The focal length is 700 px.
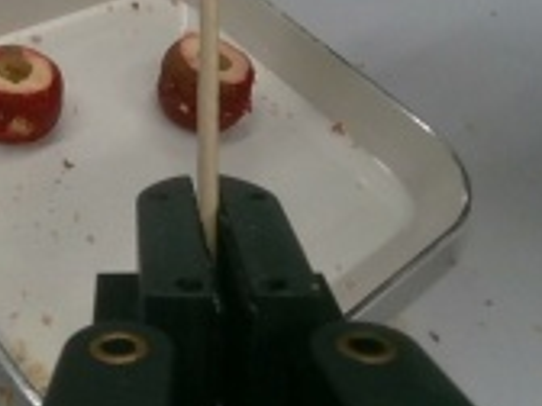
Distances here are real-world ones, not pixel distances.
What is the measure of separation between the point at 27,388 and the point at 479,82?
22.3 centimetres

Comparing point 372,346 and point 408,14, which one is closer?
point 372,346

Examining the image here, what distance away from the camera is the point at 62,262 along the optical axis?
0.172 metres

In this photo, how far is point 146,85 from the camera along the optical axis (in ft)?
0.741

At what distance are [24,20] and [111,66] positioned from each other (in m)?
0.034

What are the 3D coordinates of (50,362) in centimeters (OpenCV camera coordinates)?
(-5.1, 3.7, 15.4)

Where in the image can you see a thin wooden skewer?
(208, 4)

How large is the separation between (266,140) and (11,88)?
8.3 cm

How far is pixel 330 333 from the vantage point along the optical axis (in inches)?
2.71

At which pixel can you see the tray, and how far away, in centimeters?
[433, 162], 22.8 centimeters

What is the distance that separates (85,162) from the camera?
0.196 m

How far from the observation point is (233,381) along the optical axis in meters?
0.076

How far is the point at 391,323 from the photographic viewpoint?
20.0 cm

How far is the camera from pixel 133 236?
185 millimetres

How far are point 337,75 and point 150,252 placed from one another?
17.2cm

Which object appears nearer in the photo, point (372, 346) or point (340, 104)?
point (372, 346)

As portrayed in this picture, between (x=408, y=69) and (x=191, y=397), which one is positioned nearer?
(x=191, y=397)

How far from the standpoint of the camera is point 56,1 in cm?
23.1

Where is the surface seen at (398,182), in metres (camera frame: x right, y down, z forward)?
(0.039, -0.007, 0.234)
